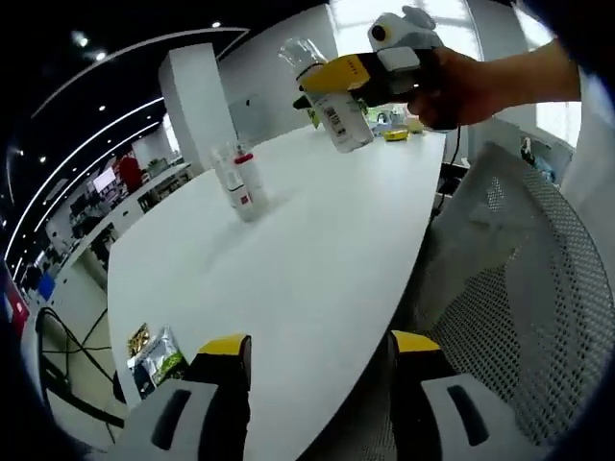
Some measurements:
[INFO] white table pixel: 317,240
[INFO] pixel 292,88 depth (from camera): 7.5 ft
